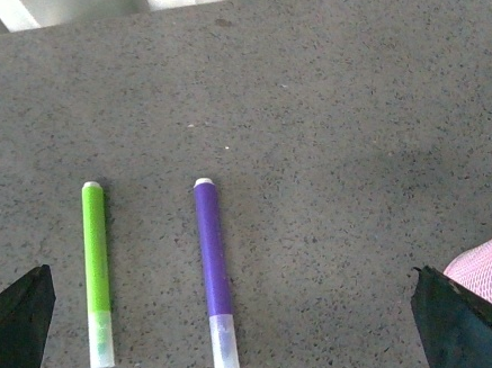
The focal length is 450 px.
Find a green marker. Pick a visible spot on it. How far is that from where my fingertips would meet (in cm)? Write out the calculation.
Where the fingertips would meet: pixel (226, 285), depth ≈ 10.2 cm
Green marker: pixel (92, 196), depth ≈ 33.5 cm
Ahead = object depth - fingertip depth = 33.5 - 10.2 = 23.3 cm
Right of the fingertips ≈ -7.9 cm
Down from the fingertips ≈ -1.8 cm
Total distance = √(ahead² + right² + down²) = √(23.3² + (-7.9)² + (-1.8)²) = 24.7 cm
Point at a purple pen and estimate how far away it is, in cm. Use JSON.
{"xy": [225, 356], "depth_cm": 27.8}
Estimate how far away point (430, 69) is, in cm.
35.0
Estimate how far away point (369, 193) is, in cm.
31.5
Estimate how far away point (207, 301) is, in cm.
29.4
